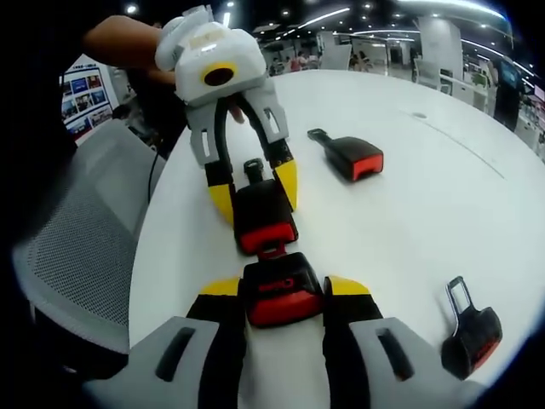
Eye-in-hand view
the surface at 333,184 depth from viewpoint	0.198 m
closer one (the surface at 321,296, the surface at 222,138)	The surface at 321,296
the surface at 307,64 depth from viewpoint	3.928 m
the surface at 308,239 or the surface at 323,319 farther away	The surface at 308,239
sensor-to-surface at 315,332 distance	0.097 m
